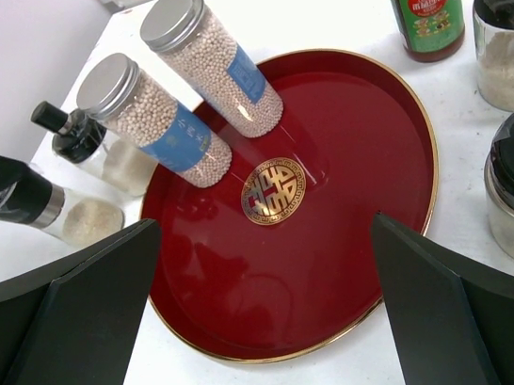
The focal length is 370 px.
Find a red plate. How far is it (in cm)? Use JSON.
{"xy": [248, 291], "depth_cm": 31.6}
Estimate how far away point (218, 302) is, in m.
0.33
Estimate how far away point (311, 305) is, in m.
0.28
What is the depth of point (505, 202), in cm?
17.9
